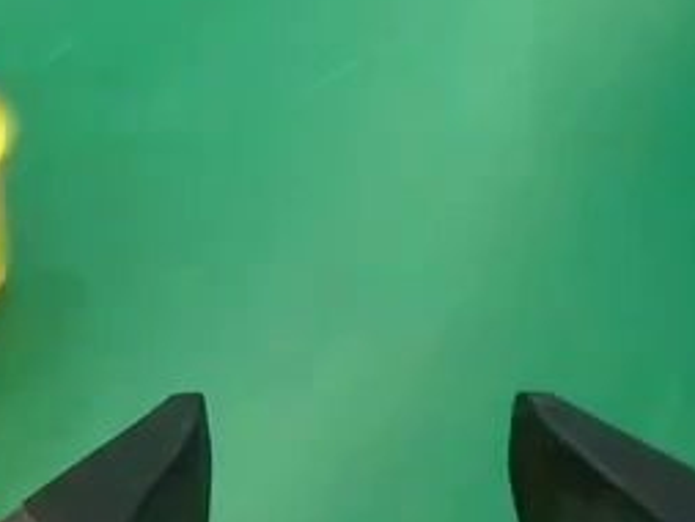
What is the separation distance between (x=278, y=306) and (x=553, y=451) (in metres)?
0.120

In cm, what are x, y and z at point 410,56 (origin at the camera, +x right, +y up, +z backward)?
(1.7, 5.6, -24.9)

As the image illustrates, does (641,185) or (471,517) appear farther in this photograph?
(641,185)

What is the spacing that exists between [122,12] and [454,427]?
149 mm

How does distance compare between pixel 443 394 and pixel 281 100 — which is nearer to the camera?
pixel 443 394

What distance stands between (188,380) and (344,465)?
3.9cm

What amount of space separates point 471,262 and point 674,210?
5.5cm

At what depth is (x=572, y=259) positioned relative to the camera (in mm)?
219

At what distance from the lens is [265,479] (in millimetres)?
185

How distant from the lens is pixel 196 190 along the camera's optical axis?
221 millimetres

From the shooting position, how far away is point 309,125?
0.769ft

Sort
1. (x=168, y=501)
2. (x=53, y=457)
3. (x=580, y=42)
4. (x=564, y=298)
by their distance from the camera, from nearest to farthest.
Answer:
(x=168, y=501), (x=53, y=457), (x=564, y=298), (x=580, y=42)

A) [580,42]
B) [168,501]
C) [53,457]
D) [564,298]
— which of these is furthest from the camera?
[580,42]

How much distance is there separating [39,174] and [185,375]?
0.068m

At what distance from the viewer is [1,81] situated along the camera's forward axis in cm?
23.5

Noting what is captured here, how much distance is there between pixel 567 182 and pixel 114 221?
4.49 inches

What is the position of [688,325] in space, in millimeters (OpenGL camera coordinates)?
(78, -15, -212)

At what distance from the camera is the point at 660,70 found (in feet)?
0.827

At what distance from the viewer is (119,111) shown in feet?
0.761

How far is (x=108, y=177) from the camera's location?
0.725ft

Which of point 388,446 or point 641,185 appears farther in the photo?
point 641,185

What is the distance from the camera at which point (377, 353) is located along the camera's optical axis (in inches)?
7.96

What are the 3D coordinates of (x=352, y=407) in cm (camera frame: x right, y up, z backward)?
(0.1, -3.2, -19.5)
